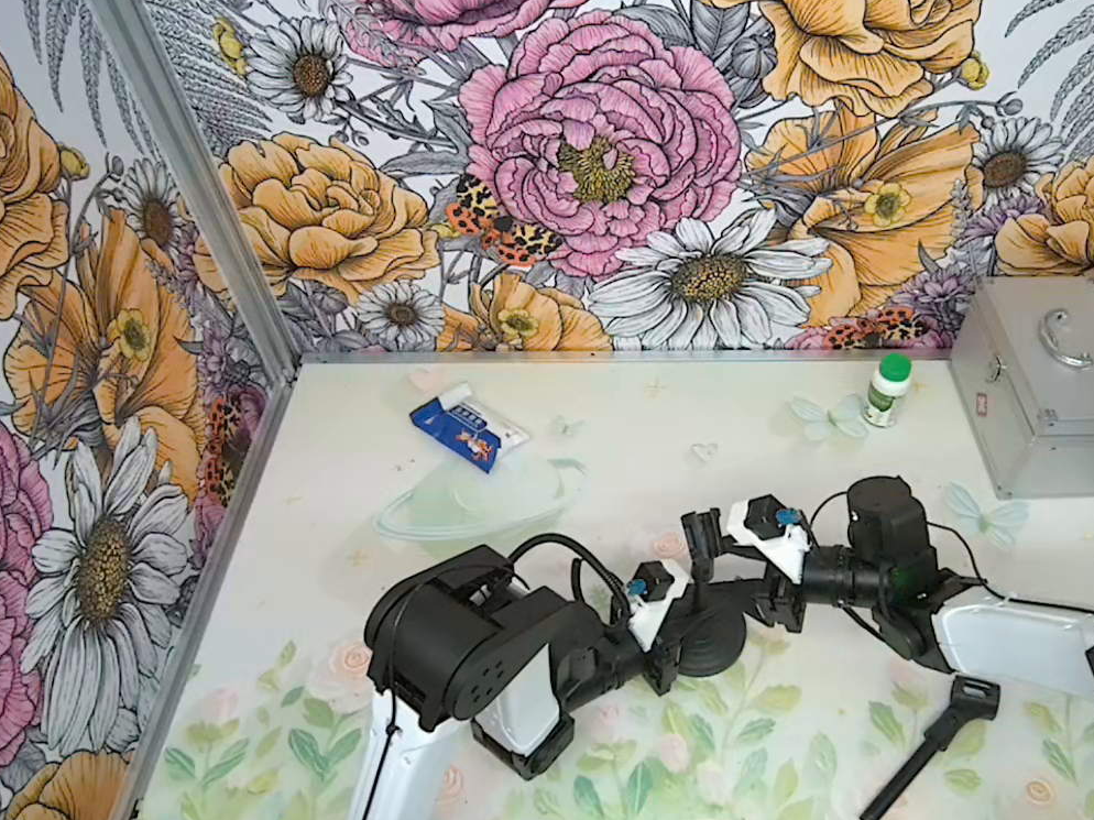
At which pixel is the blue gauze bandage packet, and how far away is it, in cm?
(481, 437), 109.7 cm
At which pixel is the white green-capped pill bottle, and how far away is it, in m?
(890, 380), 1.096 m
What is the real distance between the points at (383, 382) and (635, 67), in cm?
57.6
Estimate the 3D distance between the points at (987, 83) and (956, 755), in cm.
74.4
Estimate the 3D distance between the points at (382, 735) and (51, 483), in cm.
45.5
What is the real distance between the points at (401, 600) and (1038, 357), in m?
0.81
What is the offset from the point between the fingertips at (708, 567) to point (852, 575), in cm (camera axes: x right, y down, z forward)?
13.0, -0.6, -8.0
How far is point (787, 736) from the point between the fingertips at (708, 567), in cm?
20.3
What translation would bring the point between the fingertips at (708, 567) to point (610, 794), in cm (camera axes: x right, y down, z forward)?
-10.0, 22.7, -1.8
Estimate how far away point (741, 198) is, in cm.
106.9
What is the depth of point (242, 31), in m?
0.91
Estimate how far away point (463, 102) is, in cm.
97.3
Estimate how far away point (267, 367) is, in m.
1.24
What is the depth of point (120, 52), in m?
0.89
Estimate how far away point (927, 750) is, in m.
0.86
